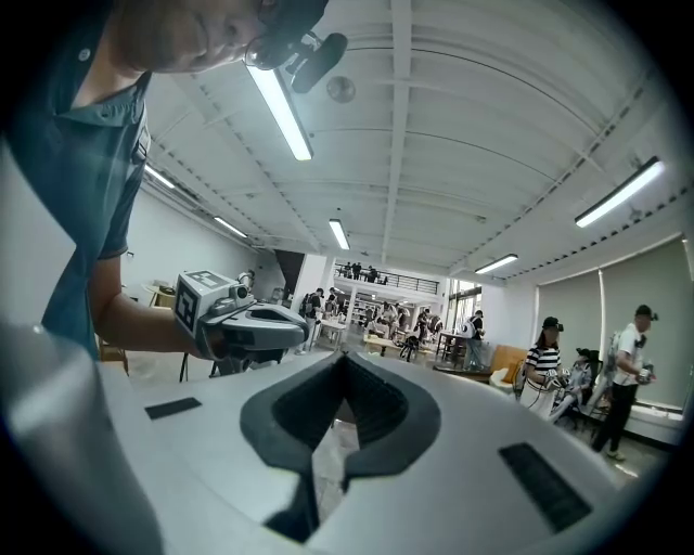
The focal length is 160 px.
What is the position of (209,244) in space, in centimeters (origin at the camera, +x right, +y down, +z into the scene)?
(-418.1, -86.1, 394.4)

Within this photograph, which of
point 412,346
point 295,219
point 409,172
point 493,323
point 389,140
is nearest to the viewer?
point 389,140

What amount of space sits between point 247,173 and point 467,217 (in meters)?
3.394

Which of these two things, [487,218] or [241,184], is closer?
[487,218]

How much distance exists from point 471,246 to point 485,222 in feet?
3.024

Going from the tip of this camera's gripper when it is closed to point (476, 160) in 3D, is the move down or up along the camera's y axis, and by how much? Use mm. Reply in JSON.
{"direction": "up", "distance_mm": 1137}

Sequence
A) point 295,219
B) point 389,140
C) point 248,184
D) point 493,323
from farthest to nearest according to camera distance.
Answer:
point 493,323
point 295,219
point 248,184
point 389,140

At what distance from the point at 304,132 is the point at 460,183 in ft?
5.553

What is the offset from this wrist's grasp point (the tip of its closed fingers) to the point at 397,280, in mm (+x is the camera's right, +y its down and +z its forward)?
(2184, 268, 7019)

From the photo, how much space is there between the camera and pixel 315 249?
4756mm

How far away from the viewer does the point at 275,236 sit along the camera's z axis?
4.493 metres

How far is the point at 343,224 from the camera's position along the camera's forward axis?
320.4 cm

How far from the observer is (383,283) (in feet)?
23.527

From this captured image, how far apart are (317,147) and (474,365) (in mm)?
5994

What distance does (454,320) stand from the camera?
586.8 cm

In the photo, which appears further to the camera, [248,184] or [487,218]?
[248,184]

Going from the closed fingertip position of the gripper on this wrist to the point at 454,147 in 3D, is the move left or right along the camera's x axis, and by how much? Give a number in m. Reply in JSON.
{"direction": "right", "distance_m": 0.976}

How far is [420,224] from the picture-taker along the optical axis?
2.545m

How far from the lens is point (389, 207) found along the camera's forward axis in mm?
2092

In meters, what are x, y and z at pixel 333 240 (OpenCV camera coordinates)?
(-0.408, -0.860, 4.145)

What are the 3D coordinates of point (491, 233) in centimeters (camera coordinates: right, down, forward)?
(233.1, -64.7, 210.5)

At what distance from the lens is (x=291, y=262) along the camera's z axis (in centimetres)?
560.2

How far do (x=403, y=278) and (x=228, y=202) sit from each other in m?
6.867

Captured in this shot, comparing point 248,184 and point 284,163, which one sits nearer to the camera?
point 284,163

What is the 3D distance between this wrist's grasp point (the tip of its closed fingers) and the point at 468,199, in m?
2.373

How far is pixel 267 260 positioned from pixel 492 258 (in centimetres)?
701.3

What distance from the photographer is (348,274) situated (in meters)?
7.277
